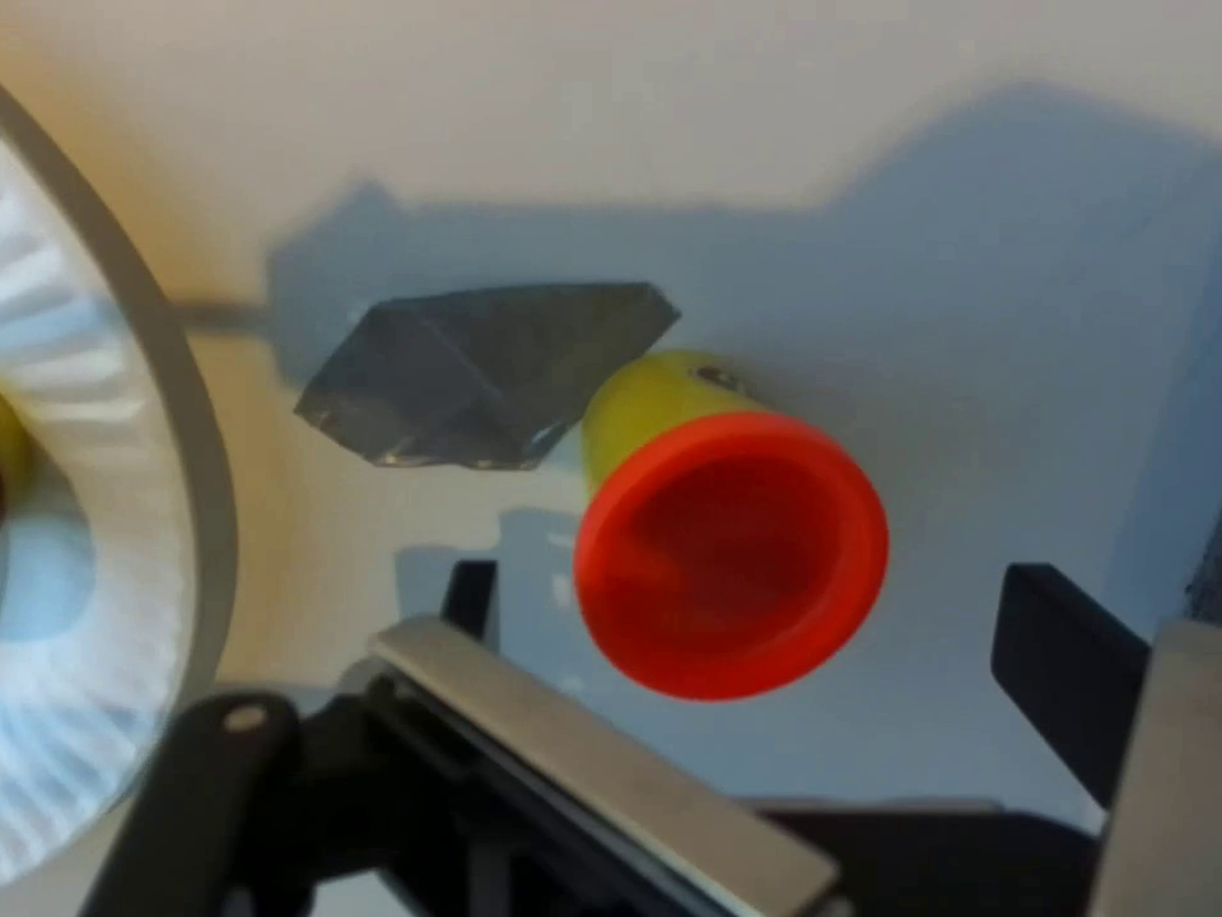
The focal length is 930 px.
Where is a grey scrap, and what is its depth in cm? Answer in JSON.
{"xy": [488, 375], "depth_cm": 18.7}
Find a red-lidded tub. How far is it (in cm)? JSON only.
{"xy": [718, 536], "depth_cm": 14.7}
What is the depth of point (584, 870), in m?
0.09
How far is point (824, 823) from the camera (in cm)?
8.7
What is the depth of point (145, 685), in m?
0.19
